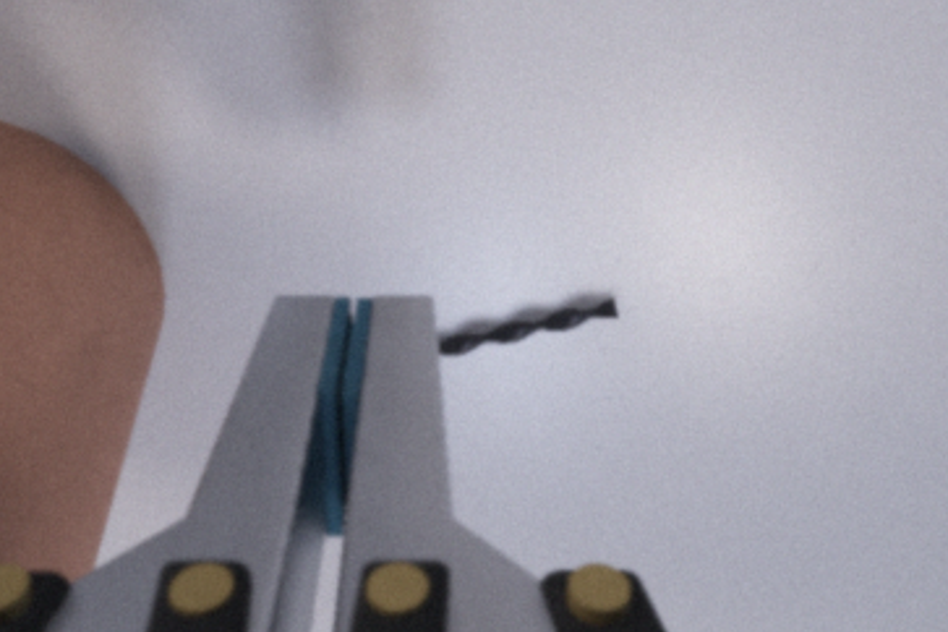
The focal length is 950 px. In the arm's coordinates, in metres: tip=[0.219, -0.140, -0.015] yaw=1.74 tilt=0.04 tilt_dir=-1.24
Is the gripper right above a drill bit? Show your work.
Drill bit: at (528, 327)
Spot straight below the gripper: (386, 210)
Error right in the picture: about 0.024 m
Error up in the picture: about -0.019 m
Picture right, in the arm's axes = (cos(yaw), sin(yaw)) = (cos(1.74), sin(1.74)) = (-0.168, 0.986)
Picture up, in the arm's axes = (-sin(yaw), cos(yaw)) = (-0.986, -0.168)
Move = error right * picture right + error up * picture up = 0.024 * (-0.168, 0.986) + (-0.019) * (-0.986, -0.168) = (0.015, 0.027) m
New position = tip + move = (0.219, -0.140) + (0.015, 0.027) = (0.234, -0.113) m
Length of the move = sqrt(0.015^2 + 0.027^2) = 0.031 m
Lined up (within 0.02 m)? 0.031 >= 0.02, so no
